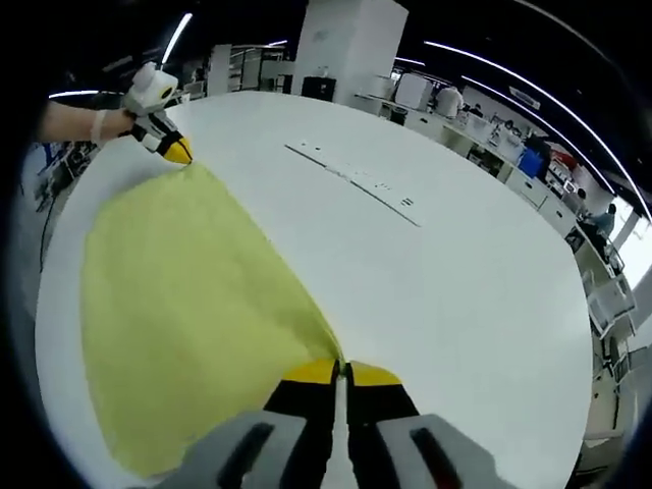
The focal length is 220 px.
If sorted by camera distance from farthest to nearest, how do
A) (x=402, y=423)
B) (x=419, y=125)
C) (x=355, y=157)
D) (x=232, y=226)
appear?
(x=419, y=125) > (x=355, y=157) > (x=232, y=226) > (x=402, y=423)

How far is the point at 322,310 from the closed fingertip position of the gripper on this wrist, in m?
0.04

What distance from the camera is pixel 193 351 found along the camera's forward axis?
0.11 m

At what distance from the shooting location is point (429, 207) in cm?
29.2

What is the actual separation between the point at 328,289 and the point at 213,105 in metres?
1.13

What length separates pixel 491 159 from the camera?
3.22 m

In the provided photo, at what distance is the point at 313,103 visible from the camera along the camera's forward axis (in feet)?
2.62

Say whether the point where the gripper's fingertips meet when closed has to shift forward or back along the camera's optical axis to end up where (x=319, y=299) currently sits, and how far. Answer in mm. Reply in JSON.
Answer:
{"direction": "forward", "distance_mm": 34}

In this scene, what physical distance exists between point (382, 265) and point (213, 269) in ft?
0.49

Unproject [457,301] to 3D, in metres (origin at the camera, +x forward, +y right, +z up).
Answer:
(0.184, 0.115, -0.040)

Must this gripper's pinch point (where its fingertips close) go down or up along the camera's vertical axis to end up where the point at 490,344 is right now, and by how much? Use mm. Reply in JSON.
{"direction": "down", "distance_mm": 24}

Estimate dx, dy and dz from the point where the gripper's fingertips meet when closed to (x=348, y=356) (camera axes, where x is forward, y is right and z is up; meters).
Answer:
(0.008, -0.005, -0.010)

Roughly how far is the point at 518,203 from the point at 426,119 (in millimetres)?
1678

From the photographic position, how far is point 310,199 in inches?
9.77

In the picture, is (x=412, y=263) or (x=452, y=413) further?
(x=412, y=263)

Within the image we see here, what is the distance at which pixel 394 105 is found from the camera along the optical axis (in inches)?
68.99

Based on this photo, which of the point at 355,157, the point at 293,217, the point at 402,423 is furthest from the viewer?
the point at 355,157

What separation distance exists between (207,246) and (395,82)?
8.902 ft

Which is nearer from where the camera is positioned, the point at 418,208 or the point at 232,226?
the point at 232,226

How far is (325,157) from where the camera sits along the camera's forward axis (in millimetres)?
339

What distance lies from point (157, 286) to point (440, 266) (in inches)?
10.75

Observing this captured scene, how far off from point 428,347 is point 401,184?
0.852ft

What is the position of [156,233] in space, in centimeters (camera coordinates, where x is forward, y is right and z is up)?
(16.4, -19.2, 2.8)

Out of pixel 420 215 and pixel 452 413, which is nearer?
pixel 452 413

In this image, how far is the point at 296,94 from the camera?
2369 millimetres

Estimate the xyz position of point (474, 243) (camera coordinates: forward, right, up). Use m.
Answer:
(0.255, 0.187, 0.023)

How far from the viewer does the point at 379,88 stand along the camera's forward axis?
5.856 ft
